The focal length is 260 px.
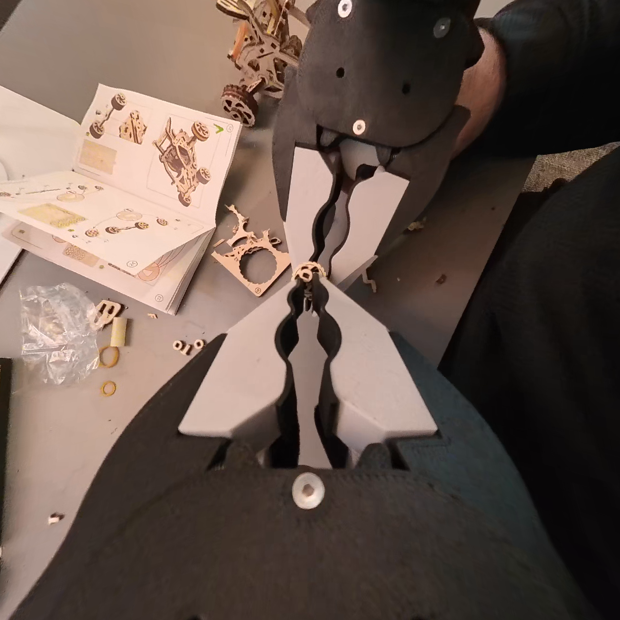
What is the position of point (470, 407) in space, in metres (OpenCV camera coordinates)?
(0.043, 0.026, 0.069)

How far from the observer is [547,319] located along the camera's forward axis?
0.120m

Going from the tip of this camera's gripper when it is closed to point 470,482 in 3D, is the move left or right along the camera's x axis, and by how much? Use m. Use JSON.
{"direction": "right", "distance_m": 0.033}

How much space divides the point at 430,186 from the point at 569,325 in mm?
86

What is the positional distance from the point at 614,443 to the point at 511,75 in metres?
0.189

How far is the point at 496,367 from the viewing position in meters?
0.154

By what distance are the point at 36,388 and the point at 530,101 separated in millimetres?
438

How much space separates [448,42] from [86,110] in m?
0.345

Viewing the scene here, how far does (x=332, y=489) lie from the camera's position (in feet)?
0.162

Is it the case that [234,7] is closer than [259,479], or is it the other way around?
[259,479]

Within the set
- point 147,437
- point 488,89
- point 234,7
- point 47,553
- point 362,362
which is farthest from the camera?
point 47,553

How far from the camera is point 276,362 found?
82mm

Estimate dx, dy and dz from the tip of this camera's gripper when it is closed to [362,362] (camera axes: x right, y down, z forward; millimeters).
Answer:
(17, 32, -69)

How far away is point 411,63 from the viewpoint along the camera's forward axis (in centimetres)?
10.8

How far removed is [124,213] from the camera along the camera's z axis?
21.7 centimetres

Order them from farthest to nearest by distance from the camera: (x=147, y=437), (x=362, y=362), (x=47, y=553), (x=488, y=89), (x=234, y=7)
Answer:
(x=47, y=553) → (x=234, y=7) → (x=488, y=89) → (x=362, y=362) → (x=147, y=437)

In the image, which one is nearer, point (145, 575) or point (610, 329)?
point (145, 575)

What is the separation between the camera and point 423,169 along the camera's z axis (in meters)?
0.125

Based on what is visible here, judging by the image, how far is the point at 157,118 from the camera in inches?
9.19

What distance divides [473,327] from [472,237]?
0.259 feet

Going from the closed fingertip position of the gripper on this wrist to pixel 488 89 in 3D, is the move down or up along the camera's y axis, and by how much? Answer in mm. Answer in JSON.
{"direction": "up", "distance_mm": 107}

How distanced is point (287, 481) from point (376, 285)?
0.185 metres

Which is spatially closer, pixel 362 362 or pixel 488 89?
pixel 362 362

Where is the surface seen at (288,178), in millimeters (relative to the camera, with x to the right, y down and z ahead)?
(-12, -74, 146)

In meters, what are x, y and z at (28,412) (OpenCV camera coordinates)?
(-0.251, 0.091, 0.232)

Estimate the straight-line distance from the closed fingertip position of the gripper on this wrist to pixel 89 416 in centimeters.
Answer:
23.3

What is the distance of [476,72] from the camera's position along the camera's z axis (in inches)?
5.37
